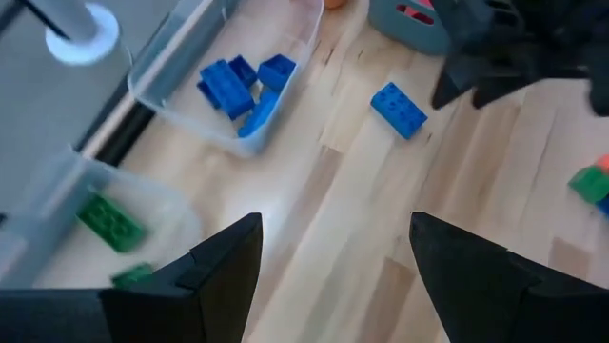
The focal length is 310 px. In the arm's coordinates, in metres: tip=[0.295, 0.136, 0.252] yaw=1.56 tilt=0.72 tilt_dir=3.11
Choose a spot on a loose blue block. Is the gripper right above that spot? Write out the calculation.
Loose blue block: at (399, 110)
Going straight down, the gripper lands at: (314, 271)
Gap right in the image ≈ 0.102 m
Gap up in the image ≈ 0.183 m
Image right, in the arm's axes = (cos(yaw), sin(yaw)) = (cos(1.56), sin(1.56)) = (0.011, 1.000)
Image up, in the arm's axes = (-sin(yaw), cos(yaw)) = (-1.000, 0.011)
Move = gap right · image right + gap up · image up = 0.102 · (0.011, 1.000) + 0.183 · (-1.000, 0.011) = (-0.182, 0.104) m
New position = tip + move = (0.295, 0.136) + (-0.182, 0.104) = (0.113, 0.240) m
Distance to move = √((-0.182)² + 0.104²) = 0.210 m
Lined up (within 0.02 m)? 0.210 ≥ 0.02, so no
